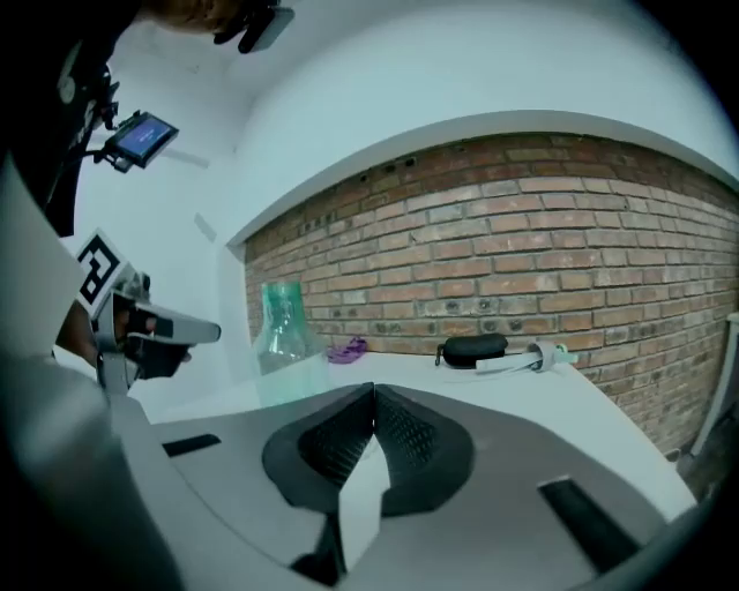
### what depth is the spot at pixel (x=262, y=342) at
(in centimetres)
About 22.7 cm

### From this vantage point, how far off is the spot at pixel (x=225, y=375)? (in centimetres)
About 97.7 cm

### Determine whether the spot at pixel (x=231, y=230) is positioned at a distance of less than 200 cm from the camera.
Yes

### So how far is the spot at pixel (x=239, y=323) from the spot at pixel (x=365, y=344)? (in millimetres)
About 1042 mm

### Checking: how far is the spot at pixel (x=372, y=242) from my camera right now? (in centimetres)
About 60.6 cm

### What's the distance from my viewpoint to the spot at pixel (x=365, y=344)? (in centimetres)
About 60.9 cm

